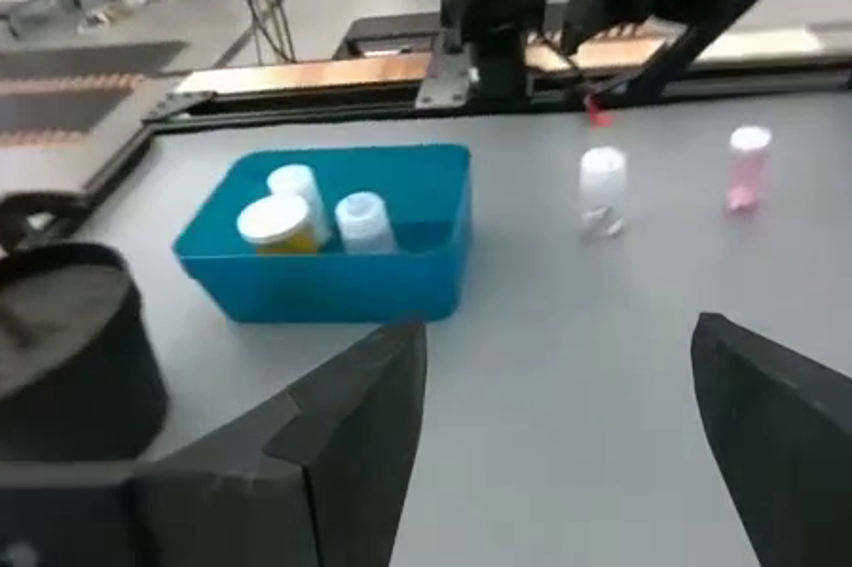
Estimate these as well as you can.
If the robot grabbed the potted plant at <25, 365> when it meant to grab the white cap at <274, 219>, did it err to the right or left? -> Left.
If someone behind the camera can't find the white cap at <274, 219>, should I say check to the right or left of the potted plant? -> Right.
